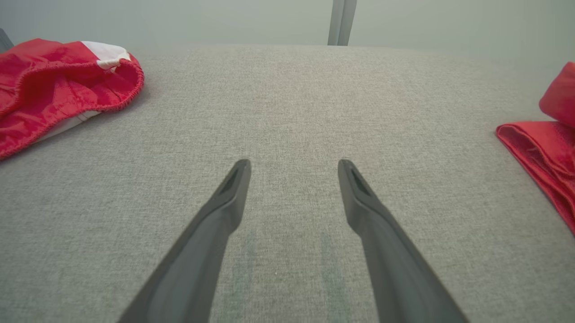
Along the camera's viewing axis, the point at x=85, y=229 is 13.9cm out.
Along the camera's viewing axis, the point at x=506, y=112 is 23.5cm out.
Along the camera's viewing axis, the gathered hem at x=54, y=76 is 19.6cm out.
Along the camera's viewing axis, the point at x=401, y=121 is 21.4cm out.
